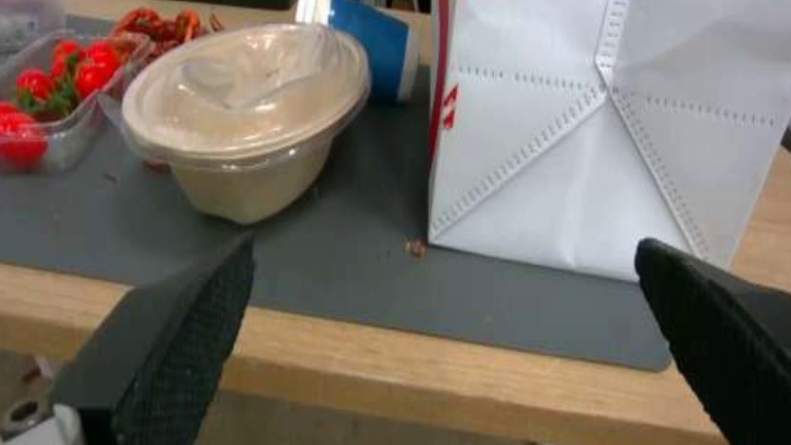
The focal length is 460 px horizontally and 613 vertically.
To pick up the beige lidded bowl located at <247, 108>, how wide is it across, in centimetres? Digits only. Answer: 16.9
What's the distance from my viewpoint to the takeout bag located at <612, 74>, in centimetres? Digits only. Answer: 28.4
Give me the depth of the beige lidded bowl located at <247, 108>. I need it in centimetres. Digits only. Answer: 29.7
